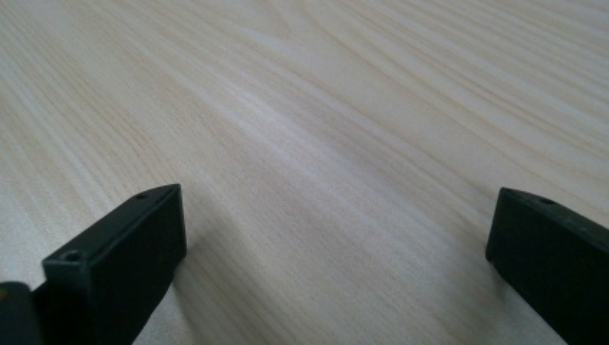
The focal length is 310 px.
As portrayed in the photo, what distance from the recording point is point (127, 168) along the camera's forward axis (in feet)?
0.366

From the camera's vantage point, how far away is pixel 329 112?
0.398 ft

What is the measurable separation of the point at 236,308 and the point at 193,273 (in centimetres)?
1.7

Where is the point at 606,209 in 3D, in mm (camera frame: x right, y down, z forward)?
(100, 12, 102)

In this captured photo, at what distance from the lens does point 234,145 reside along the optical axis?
11.5 centimetres

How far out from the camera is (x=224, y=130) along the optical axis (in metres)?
0.118

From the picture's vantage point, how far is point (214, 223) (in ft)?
0.335

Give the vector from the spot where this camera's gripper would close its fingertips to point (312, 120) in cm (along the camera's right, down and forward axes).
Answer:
(-0.6, -2.9, 0.7)

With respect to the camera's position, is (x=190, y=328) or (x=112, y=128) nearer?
(x=190, y=328)

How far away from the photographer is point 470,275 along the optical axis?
0.094 metres

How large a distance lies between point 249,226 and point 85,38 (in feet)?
0.399

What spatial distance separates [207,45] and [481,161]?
122mm

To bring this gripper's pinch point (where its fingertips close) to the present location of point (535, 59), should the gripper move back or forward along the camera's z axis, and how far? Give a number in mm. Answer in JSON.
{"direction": "forward", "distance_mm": 20}

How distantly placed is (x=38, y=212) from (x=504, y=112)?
17.3cm

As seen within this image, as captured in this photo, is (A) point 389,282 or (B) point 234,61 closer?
(A) point 389,282

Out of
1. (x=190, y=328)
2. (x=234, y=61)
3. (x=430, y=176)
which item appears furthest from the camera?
(x=234, y=61)

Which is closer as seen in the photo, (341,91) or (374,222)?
(374,222)

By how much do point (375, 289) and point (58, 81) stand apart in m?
0.150

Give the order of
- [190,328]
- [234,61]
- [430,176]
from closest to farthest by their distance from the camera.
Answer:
[190,328] → [430,176] → [234,61]

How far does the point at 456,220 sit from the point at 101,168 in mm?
124

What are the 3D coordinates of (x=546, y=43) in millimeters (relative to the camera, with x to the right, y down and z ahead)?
(108, -57, 137)

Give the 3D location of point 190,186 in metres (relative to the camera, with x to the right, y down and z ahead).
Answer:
(-0.039, 0.004, 0.108)

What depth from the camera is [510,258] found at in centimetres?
7.9

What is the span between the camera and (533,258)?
72mm

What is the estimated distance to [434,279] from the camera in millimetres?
93

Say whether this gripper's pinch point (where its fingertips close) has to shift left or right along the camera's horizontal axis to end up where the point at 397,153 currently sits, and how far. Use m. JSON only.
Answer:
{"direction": "right", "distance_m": 0.025}

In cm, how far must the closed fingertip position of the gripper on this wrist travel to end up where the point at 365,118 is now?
3.4
